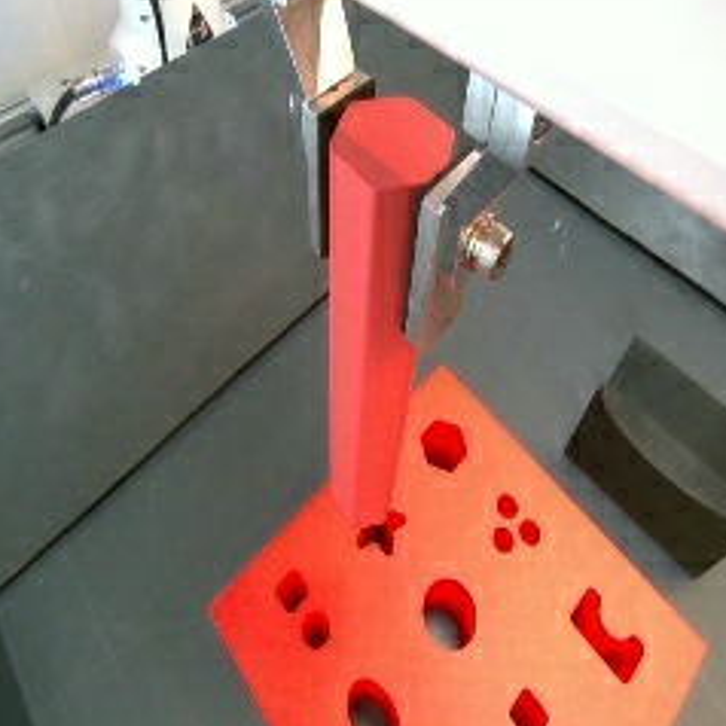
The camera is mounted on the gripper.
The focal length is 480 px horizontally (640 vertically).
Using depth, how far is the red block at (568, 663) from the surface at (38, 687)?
around 368 mm

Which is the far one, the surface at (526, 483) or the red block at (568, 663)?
the surface at (526, 483)

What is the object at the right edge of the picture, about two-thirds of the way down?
It is a dark block with a curved face.

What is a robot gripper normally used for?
It is used for grasping and moving objects.

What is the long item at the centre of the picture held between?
Two metal gripper jaws

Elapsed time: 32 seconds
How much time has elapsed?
32 seconds

